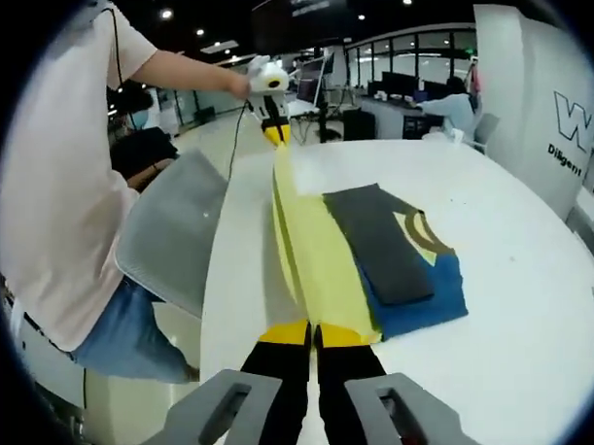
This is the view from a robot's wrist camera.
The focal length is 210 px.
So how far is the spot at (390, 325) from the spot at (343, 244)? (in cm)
16.5 centimetres
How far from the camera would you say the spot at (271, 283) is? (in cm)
31.3 centimetres
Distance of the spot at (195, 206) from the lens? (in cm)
43.2 centimetres
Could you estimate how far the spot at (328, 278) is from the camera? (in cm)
30.0 centimetres
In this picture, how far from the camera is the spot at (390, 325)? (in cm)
22.6 centimetres
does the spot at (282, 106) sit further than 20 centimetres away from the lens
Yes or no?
yes
